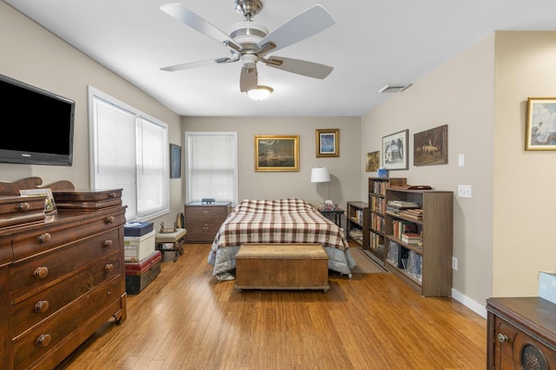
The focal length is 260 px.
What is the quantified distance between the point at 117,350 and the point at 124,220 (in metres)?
0.97

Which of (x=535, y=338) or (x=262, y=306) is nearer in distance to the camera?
(x=535, y=338)

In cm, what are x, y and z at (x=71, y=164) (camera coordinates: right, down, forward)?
(-175, -18, 218)

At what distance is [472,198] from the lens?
2501 mm

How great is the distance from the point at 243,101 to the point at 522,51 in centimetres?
330

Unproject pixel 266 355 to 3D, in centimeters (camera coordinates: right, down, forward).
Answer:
(-8, 120, 187)

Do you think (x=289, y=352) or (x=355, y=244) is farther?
(x=355, y=244)

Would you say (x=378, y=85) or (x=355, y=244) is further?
(x=355, y=244)

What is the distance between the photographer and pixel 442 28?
217 cm

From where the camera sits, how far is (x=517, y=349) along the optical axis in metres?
1.01

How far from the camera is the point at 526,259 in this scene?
2.29m

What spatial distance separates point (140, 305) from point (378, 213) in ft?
11.1

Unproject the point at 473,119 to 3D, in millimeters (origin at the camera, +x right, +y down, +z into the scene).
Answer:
(1821, -616, 2473)

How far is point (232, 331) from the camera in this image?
84.5 inches

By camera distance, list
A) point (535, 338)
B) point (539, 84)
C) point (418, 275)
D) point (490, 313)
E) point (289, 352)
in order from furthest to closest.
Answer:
point (418, 275) → point (539, 84) → point (289, 352) → point (490, 313) → point (535, 338)

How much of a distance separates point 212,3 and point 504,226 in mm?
2935

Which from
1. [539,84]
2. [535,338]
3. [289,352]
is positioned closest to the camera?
[535,338]

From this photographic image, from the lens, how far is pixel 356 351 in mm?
1932

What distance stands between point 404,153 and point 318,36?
7.31 ft

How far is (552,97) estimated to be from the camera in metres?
2.23

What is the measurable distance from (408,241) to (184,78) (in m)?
3.34

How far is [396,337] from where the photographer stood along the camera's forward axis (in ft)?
6.90

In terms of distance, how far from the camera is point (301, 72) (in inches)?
83.6
